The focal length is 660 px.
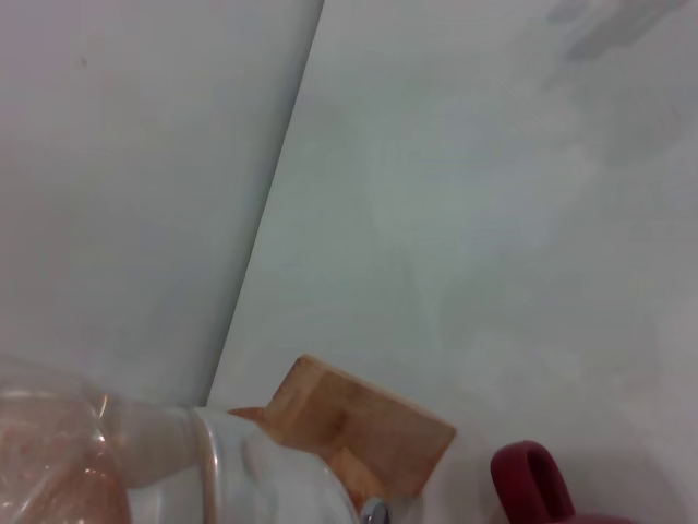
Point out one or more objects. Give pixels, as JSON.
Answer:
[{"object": "jar", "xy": [65, 438]}]

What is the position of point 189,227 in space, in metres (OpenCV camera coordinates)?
(-0.102, -0.025, 0.443)

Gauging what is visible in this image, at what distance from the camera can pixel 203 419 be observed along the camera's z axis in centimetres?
23.4

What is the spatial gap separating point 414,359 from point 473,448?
0.197 ft

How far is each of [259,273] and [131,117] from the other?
0.134 m

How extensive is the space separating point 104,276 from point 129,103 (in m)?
0.105

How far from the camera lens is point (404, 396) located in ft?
1.238

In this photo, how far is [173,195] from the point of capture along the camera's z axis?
0.432 m

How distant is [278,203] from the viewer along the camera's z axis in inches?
19.09

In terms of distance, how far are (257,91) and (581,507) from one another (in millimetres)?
347

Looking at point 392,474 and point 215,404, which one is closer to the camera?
point 392,474

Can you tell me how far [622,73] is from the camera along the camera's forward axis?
0.380 metres

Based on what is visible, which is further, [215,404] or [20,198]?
[215,404]

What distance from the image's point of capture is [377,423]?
0.285 metres

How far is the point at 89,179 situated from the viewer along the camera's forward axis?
383 millimetres

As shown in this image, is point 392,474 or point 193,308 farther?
point 193,308

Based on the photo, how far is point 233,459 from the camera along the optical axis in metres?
0.222

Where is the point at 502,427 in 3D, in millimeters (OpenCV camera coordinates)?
(82, 83, 343)
